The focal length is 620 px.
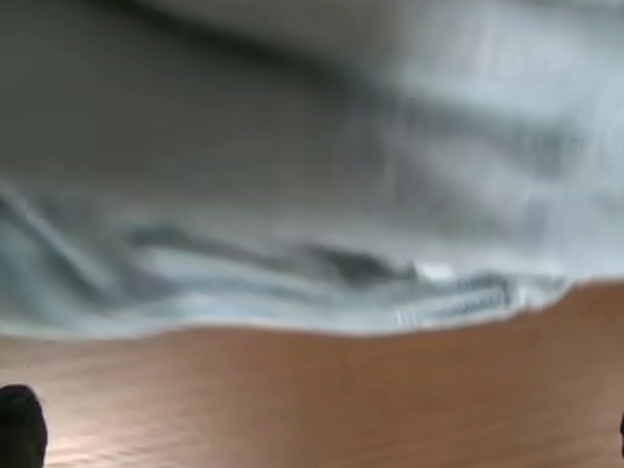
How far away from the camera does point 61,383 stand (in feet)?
0.463

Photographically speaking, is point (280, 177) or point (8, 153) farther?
point (280, 177)

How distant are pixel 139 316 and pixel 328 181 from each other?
57 mm

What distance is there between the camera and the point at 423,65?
169mm

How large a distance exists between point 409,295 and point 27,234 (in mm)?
101

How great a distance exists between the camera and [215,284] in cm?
15.3

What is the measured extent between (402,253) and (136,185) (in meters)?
0.076

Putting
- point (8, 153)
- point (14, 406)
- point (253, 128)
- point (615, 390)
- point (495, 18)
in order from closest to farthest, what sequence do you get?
1. point (14, 406)
2. point (8, 153)
3. point (253, 128)
4. point (495, 18)
5. point (615, 390)

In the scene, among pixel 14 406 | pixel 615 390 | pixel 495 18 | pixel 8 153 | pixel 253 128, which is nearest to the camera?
pixel 14 406

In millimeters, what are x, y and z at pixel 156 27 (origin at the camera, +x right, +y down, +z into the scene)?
(-35, -47, 138)

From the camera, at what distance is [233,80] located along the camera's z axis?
147mm

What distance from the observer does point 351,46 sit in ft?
0.522

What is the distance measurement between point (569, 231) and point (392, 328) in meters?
0.074

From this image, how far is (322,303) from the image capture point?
0.167m

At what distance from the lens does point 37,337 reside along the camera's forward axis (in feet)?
0.452

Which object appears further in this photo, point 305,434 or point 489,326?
point 489,326

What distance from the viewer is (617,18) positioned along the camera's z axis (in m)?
0.200

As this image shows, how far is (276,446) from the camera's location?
16.7 cm

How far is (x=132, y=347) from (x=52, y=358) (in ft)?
0.056

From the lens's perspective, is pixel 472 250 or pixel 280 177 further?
pixel 472 250

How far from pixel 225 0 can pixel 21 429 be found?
100 millimetres

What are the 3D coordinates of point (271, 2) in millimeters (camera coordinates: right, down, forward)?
(-10, -56, 148)

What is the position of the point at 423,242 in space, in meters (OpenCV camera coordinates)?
(0.032, 0.002, 0.178)
